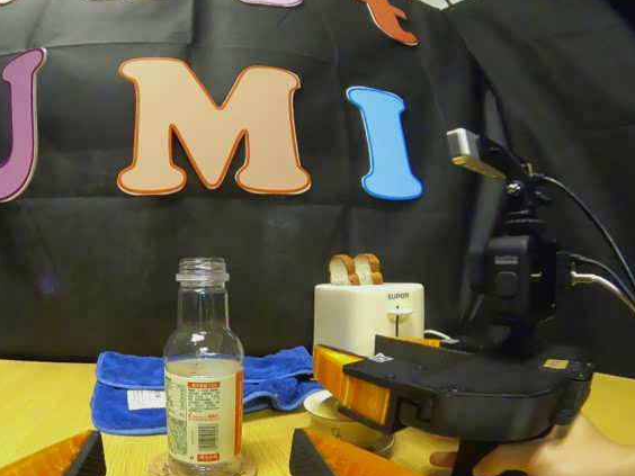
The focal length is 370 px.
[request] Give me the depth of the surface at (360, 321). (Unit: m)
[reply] 0.508 m
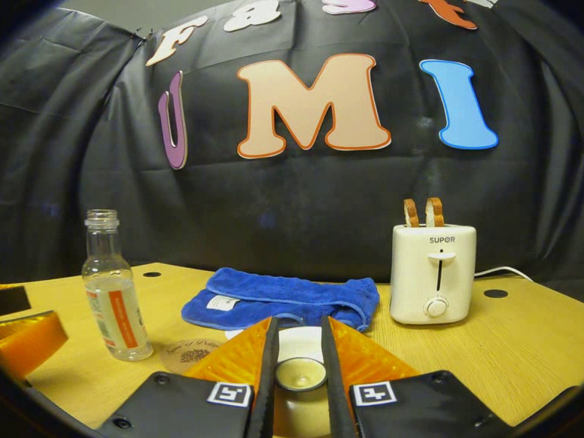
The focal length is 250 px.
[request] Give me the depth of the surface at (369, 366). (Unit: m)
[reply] 0.082 m
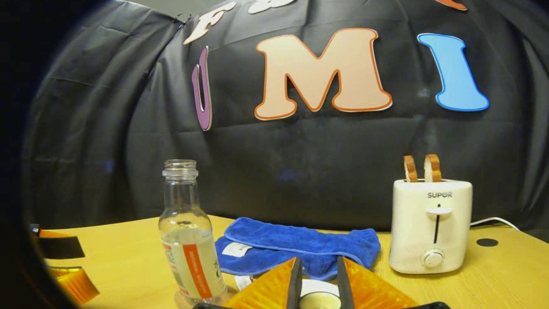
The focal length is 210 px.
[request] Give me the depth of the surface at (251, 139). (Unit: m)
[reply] 0.618 m
